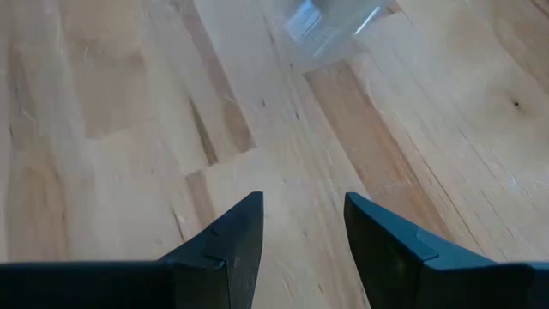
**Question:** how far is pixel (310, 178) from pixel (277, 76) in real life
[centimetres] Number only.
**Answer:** 6.7

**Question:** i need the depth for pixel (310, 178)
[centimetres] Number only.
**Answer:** 15.0

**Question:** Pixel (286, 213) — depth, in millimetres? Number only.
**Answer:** 143

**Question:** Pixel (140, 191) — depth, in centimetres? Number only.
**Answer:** 14.6

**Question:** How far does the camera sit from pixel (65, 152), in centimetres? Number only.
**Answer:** 15.3

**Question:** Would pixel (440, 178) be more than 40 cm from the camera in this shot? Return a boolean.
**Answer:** false

